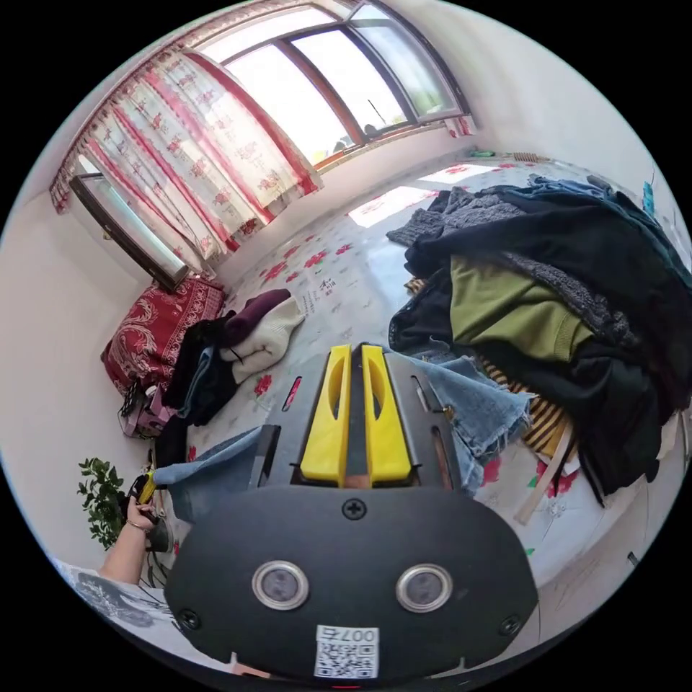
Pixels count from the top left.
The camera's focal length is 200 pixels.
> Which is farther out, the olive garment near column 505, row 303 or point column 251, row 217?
point column 251, row 217
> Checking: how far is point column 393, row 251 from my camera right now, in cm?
71.8
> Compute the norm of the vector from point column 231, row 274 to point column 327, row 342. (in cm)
152.7
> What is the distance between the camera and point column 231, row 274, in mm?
1582
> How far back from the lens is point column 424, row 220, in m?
0.693
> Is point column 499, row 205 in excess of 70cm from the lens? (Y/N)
N
